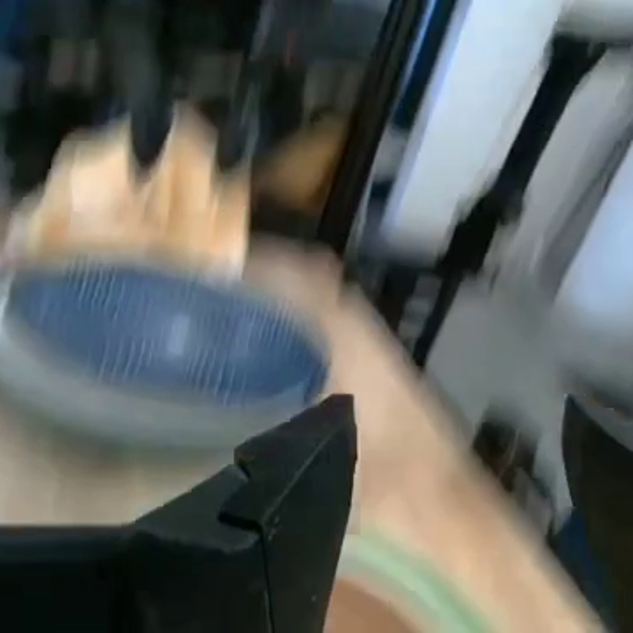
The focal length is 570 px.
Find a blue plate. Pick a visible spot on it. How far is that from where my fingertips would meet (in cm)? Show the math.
Where the fingertips would meet: pixel (445, 421), depth ≈ 11.0 cm
Blue plate: pixel (171, 334), depth ≈ 45.0 cm
Forward = object depth − fingertip depth = 45.0 − 11.0 = 34.0 cm
Right of the fingertips ≈ -18.5 cm
Down from the fingertips ≈ -0.9 cm
Total distance = √(forward² + right² + down²) = √(34.0² + (-18.5)² + (-0.9)²) = 38.7 cm
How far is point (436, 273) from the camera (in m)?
0.919
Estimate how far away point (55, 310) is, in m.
0.396
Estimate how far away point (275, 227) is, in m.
0.796
